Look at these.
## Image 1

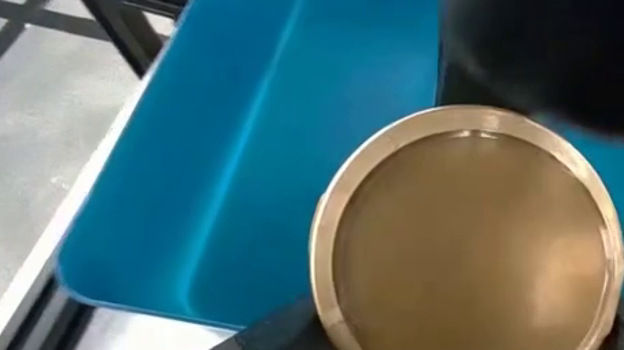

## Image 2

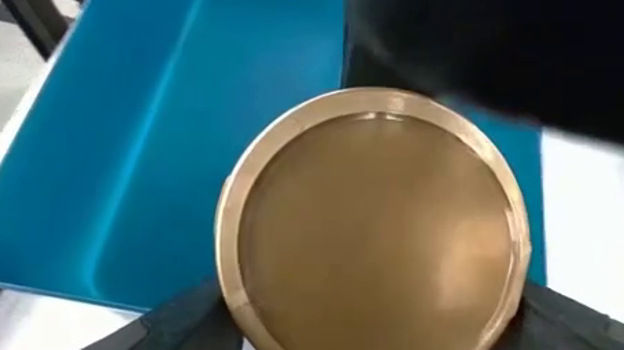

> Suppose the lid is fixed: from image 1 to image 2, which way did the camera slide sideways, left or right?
right
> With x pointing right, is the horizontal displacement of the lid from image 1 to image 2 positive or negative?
negative
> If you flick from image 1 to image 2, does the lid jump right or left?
left
